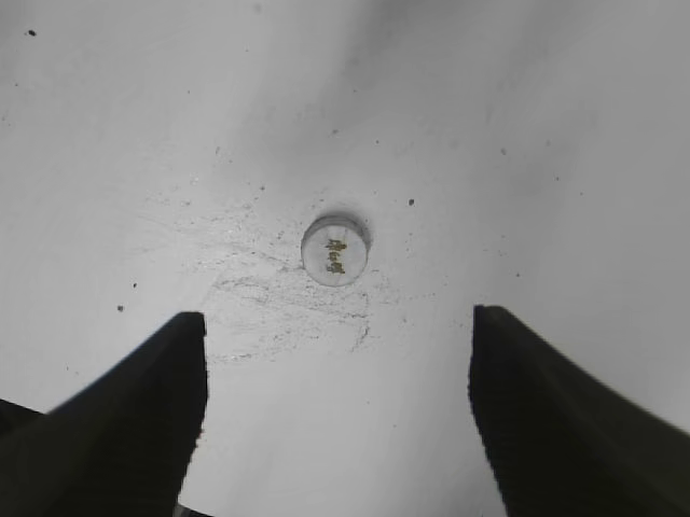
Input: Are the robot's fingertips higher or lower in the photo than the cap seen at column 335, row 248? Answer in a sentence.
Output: The robot's fingertips are lower in the photo.
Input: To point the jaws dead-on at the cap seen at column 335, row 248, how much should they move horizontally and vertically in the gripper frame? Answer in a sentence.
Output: To center the cap seen at column 335, row 248 on the tool axis, the gripper moves 1 mm left and 22 mm down.
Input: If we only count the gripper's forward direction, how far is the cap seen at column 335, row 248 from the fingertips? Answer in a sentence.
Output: The fingertips would come level with the cap seen at column 335, row 248 after a forward move of 100 mm.
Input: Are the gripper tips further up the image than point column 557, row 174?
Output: No.
